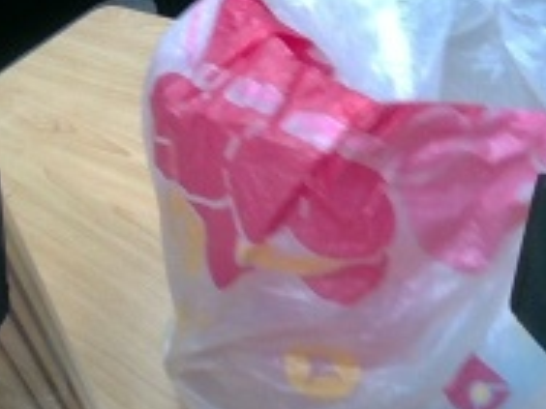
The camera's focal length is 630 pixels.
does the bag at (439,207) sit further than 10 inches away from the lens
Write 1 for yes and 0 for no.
0
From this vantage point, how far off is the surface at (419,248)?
22.2 centimeters.
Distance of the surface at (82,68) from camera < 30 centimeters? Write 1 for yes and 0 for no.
0
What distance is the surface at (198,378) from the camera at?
Close to 29.0 centimeters.
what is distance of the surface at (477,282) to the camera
Its depth is about 23.7 centimeters.
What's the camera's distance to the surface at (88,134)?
It's roughly 55.8 centimeters from the lens.
